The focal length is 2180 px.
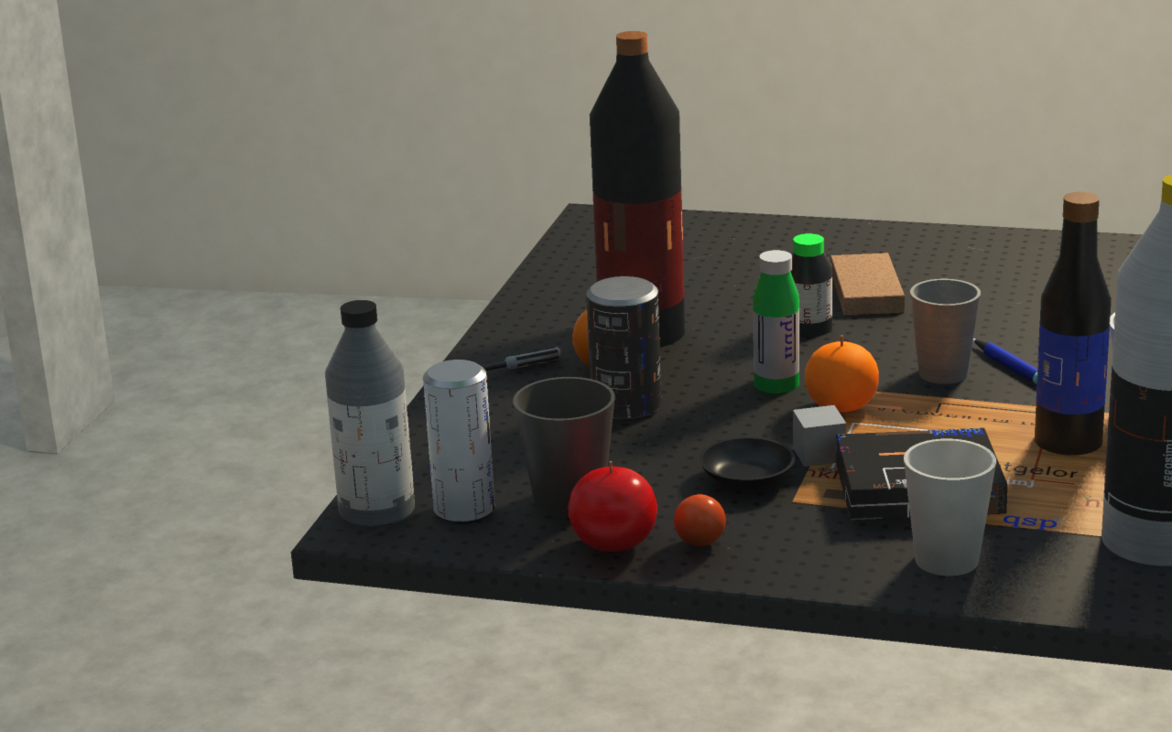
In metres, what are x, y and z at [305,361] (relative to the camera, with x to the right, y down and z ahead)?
(-0.563, -0.008, 4.369)

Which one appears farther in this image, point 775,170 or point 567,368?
point 775,170

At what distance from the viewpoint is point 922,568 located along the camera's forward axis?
5.763 feet

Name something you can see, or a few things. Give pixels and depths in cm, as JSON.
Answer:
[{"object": "ball", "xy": [699, 520], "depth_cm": 178.2}, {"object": "cup", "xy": [944, 328], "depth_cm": 204.5}]

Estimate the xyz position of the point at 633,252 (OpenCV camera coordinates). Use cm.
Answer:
(4.6, -11.2, 213.8)

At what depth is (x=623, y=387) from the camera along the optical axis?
6.604 ft

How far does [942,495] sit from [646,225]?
0.530 m

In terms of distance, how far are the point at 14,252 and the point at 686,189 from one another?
1352 mm

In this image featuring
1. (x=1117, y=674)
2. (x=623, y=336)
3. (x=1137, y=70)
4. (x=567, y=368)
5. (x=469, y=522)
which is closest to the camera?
(x=469, y=522)

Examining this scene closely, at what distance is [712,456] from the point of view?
1.929 m

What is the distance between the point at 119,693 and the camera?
3273 millimetres

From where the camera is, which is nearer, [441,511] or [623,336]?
[441,511]

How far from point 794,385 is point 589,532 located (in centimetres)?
37.7

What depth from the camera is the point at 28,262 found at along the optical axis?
12.712ft

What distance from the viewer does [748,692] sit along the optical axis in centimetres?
320.3

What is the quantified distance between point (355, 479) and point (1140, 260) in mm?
669

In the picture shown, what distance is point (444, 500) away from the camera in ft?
6.074

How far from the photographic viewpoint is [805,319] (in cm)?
218.3
